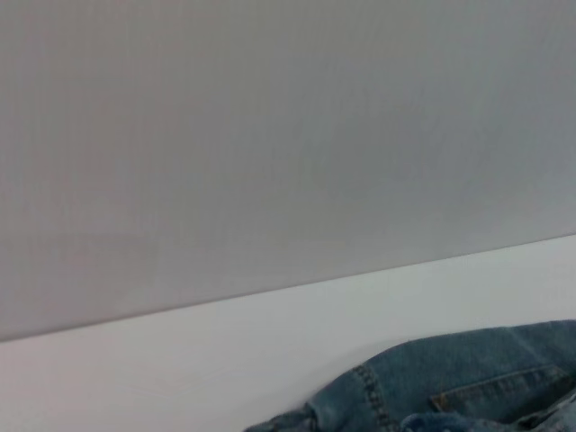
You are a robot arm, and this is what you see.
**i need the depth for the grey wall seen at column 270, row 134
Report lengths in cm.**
36.2 cm or so.

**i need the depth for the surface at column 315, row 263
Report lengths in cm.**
46.3 cm or so.

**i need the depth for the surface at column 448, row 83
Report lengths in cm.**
39.2 cm or so.

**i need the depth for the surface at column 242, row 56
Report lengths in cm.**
32.4 cm or so.

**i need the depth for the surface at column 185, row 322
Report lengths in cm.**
40.5 cm or so.

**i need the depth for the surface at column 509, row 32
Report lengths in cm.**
38.2 cm or so.

